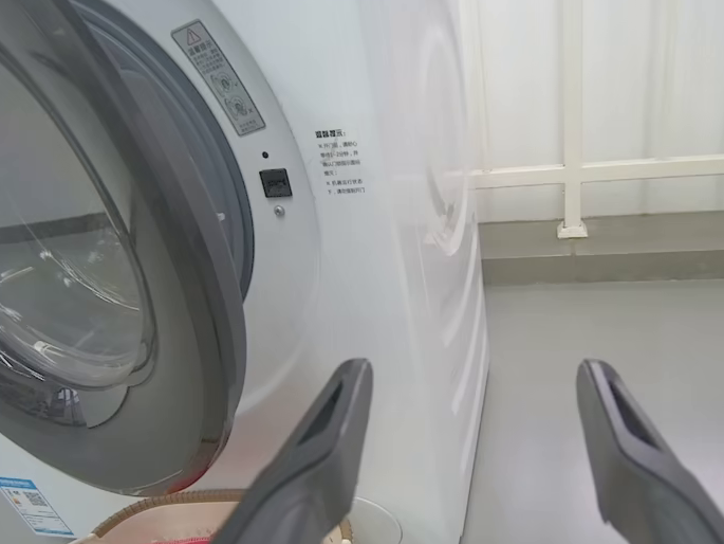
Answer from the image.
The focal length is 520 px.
(1) What's the camera's distance to the washing machine door near (193,259) (mm)?
Solution: Around 297 millimeters
(2) What is the distance between the camera and the surface at (59,333) (mm)?
Solution: Around 533 millimeters
(3) The surface at (288,67) and the surface at (262,413): how much farther off is the second one (mm)?
Solution: Around 153 millimeters
(4) quick check: the surface at (208,11) or the surface at (267,412) closer to cam?
Solution: The surface at (208,11)
(5) Depth reading at the surface at (78,354) (mm)?
Solution: Around 516 millimeters
(6) From where this photo was taken, how far away is the surface at (1,253) (mm)?
Solution: Around 540 millimeters
(7) Please compute the straight-line distance between the washing machine door near (193,259) and the surface at (267,412). Use mm.
Solution: Around 245 millimeters
